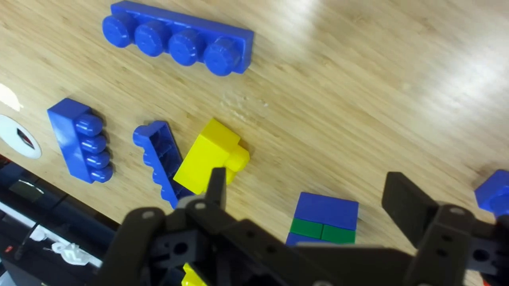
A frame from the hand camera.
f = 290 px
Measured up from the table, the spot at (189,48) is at 3.7 cm.
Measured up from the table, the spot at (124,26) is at 3.3 cm.
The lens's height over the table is 23.4 cm.
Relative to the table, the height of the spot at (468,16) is 0.0 cm.
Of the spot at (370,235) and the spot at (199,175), the spot at (370,235) is lower.
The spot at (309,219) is 3.9 cm above the table.
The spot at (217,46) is 3.1 cm above the table.
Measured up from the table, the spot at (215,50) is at 3.4 cm.
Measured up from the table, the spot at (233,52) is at 2.6 cm.
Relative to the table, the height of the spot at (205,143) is 3.1 cm.
